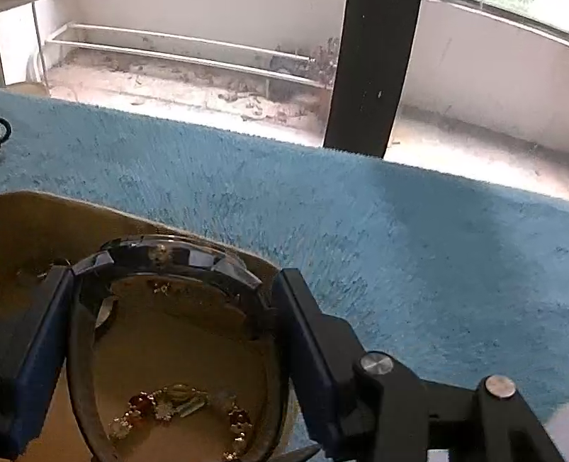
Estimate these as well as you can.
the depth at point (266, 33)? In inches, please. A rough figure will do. Roughly 64 in.
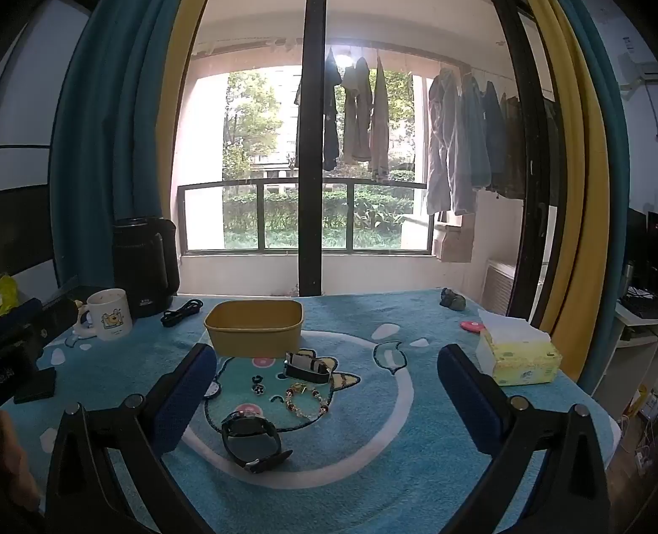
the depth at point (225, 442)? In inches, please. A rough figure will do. Roughly 8 in.
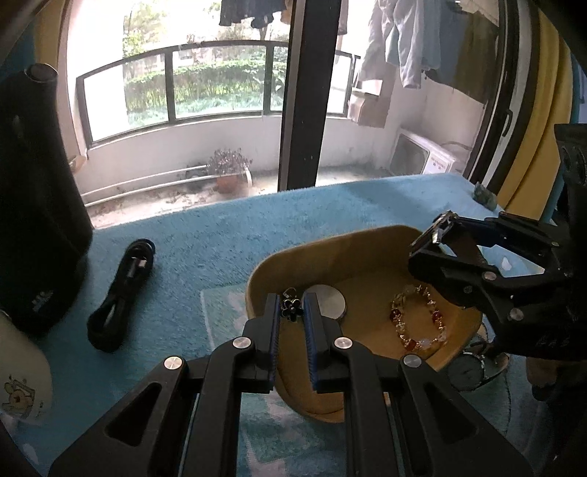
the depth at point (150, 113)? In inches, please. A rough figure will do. Roughly 47 in.
